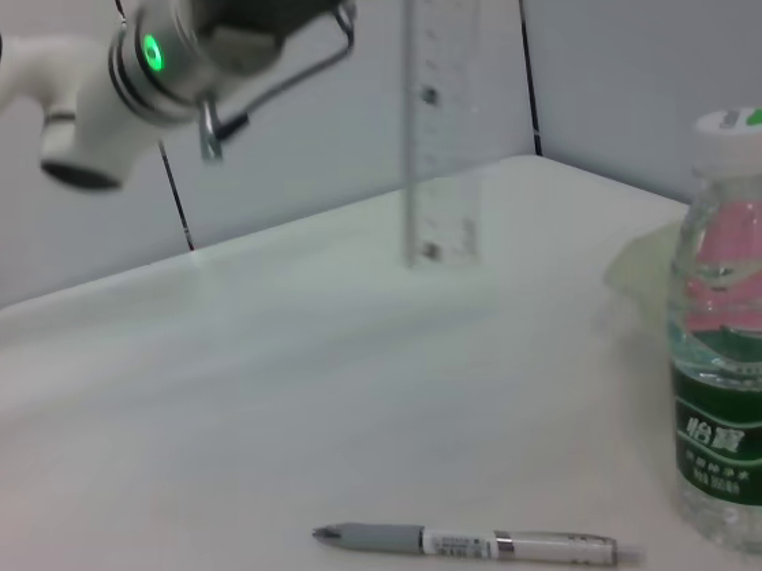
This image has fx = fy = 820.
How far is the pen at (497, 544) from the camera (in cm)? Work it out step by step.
Physical size: about 14.9 cm
Opposite edges: (313, 535), (639, 552)
Size in the image = sqrt((639 - 313)^2 + (552 - 535)^2) = 326 px
Distance = focal length * physical size / size in the image = 820 * 14.9 / 326 = 37.5 cm
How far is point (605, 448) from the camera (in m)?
0.430
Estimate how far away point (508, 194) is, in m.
0.822
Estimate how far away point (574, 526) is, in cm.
38.3
